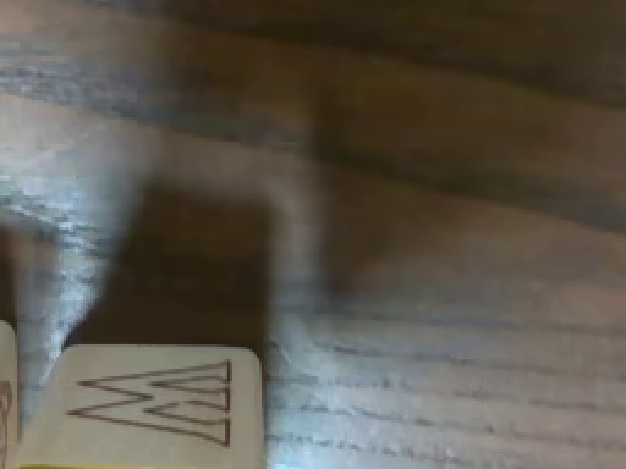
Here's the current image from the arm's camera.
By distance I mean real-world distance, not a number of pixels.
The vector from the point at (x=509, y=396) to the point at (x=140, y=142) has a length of 6.4 centimetres.
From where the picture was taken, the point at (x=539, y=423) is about 12.3 centimetres away.
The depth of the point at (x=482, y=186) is 11.0 centimetres.
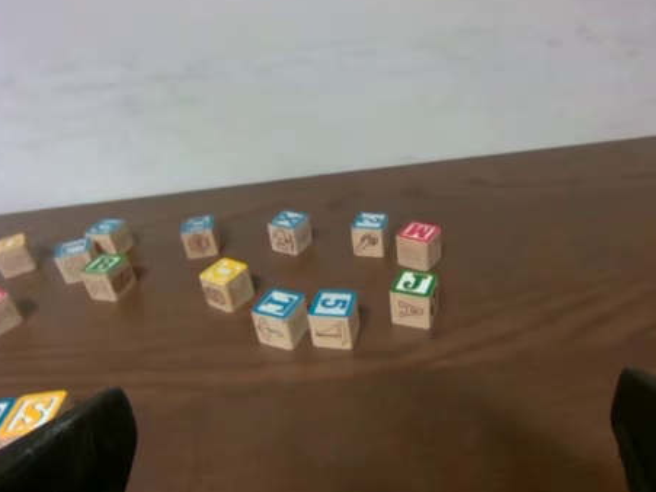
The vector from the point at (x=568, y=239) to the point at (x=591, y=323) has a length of 11.8 centimetres.
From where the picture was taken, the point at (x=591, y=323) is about 32.8 centimetres away.
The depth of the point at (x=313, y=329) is 33.9 centimetres.
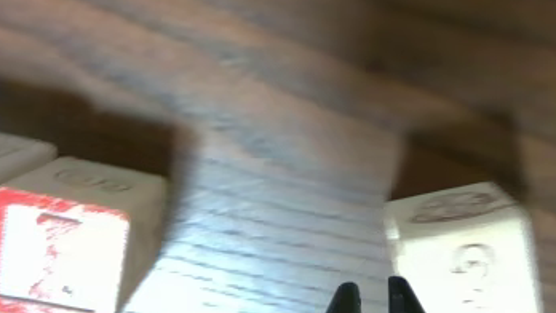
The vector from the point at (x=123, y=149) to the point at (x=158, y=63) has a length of 2.6 centimetres.
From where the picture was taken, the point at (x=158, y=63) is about 14.5 centimetres away.
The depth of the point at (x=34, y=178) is 13.2 centimetres.
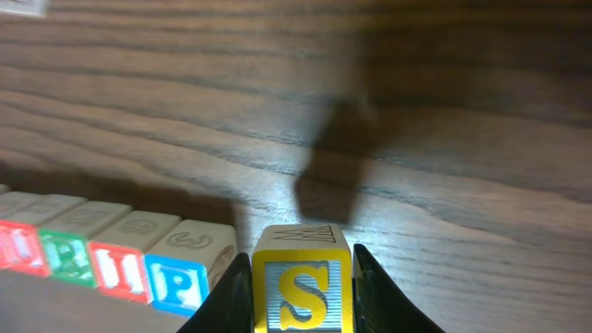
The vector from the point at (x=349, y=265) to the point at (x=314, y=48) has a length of 7.7 centimetres.
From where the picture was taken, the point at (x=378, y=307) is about 6.5 centimetres away.
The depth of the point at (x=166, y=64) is 12.9 centimetres.
